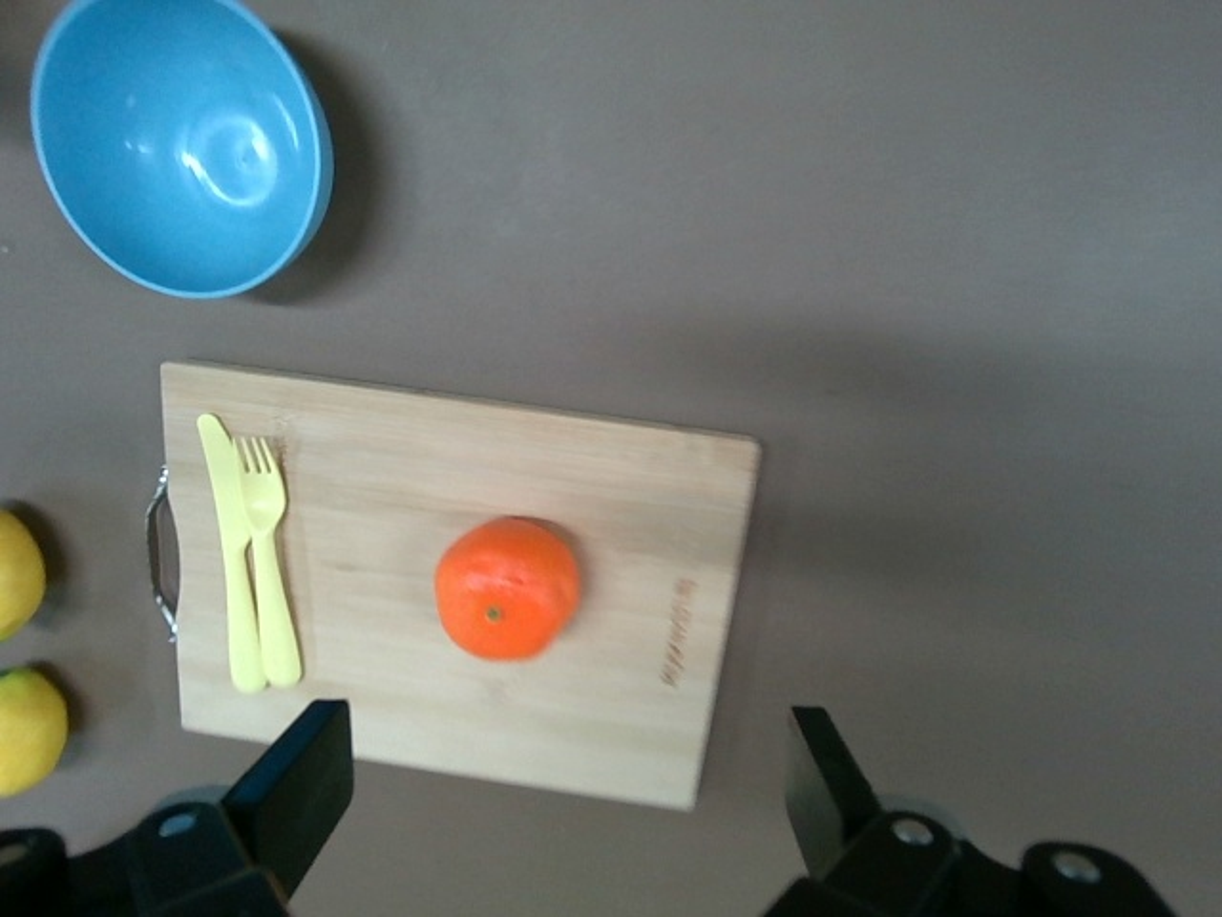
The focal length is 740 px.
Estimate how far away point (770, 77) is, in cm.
35.7
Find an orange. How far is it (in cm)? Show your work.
Location: (506, 581)
Edge pixels: (436, 588), (579, 588)
Apparent span = 579 - 436 = 143 px
True span ~ 7.4 cm
Depth = focal length * true span / apparent span = 740 * 7.4 / 143 = 38.3 cm
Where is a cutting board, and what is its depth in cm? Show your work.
Location: (392, 469)
Edge pixels: (180, 548), (728, 625)
Apparent span = sqrt((728 - 180)**2 + (625 - 548)**2) = 553 px
True span ~ 32.6 cm
Depth = focal length * true span / apparent span = 740 * 32.6 / 553 = 43.6 cm
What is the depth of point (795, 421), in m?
0.402
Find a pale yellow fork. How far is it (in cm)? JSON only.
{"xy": [264, 497], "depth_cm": 41.8}
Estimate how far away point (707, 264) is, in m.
0.383
